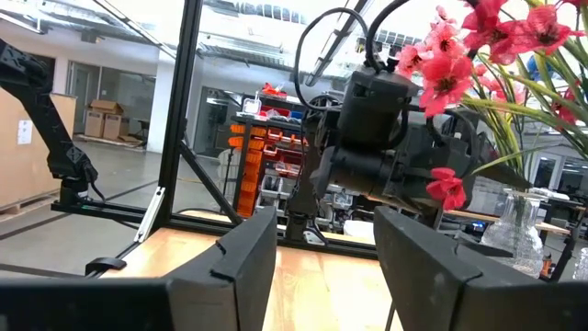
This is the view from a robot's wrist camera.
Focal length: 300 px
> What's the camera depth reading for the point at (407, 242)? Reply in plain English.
Relative to the camera, the point at (407, 242) sits at a depth of 3.1 inches.
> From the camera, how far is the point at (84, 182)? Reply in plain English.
From the viewpoint of this photo, the point at (84, 182) is 30.6 inches away.
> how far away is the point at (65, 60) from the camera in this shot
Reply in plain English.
Relative to the camera, the point at (65, 60) sits at a depth of 199.6 inches.
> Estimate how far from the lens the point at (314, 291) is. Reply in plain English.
From the viewpoint of this photo, the point at (314, 291) is 23.5 inches away.
